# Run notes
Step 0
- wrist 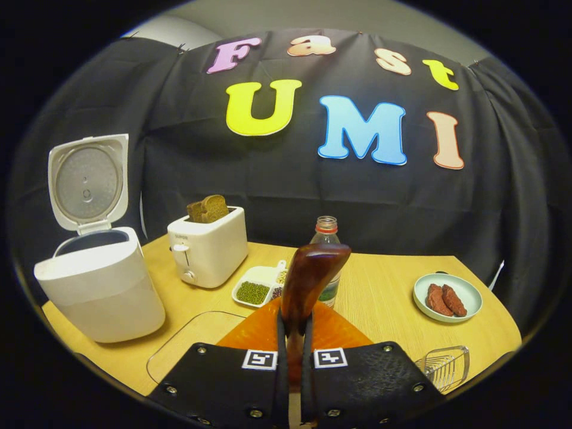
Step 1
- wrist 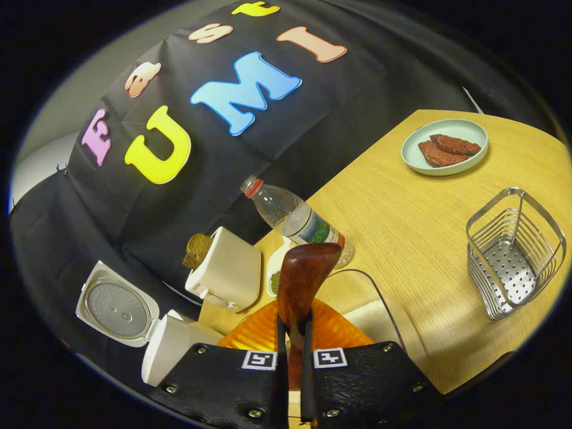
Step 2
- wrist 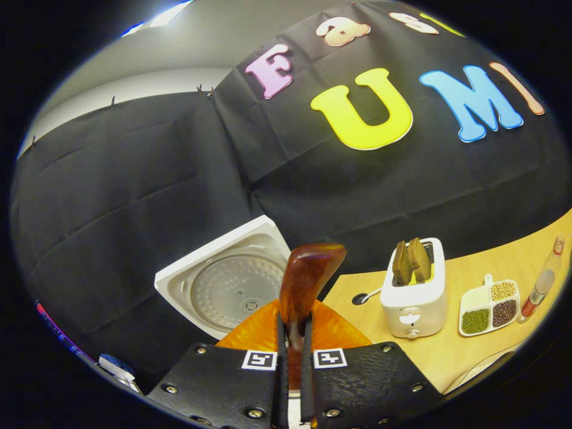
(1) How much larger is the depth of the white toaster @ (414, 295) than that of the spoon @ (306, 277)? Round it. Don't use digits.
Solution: Six inches.
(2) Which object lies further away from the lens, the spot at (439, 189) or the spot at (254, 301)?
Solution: The spot at (439, 189).
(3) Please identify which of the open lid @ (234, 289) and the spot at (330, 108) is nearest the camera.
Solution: The open lid @ (234, 289).
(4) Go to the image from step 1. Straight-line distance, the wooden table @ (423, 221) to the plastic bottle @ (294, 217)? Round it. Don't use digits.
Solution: Eight inches.
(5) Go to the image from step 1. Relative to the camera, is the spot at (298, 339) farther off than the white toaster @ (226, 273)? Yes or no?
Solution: No.
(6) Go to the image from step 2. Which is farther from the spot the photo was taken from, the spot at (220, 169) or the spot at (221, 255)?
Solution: The spot at (220, 169).
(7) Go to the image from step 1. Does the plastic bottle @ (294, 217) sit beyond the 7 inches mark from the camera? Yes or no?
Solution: Yes.
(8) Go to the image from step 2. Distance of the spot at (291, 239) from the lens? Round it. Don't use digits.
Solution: Thirty-five inches.
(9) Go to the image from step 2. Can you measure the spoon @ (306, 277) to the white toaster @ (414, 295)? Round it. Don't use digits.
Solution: Eleven inches.
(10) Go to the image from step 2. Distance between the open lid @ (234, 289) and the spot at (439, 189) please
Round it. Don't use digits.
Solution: Twenty-five inches.
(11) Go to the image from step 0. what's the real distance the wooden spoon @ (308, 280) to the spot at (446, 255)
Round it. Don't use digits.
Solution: Thirty-four inches.
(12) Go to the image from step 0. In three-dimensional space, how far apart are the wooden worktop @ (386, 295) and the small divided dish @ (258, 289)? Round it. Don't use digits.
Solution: Twelve inches.
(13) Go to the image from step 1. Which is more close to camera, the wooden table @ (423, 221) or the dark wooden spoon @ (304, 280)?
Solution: The dark wooden spoon.
